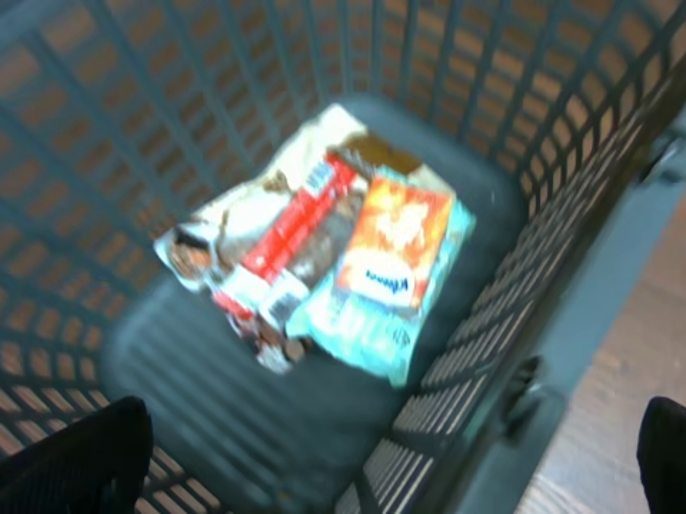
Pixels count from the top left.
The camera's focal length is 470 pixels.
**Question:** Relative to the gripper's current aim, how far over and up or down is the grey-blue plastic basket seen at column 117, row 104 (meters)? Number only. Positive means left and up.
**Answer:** [0.163, 0.033]

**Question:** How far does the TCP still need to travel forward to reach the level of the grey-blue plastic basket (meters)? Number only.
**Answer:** 0.221

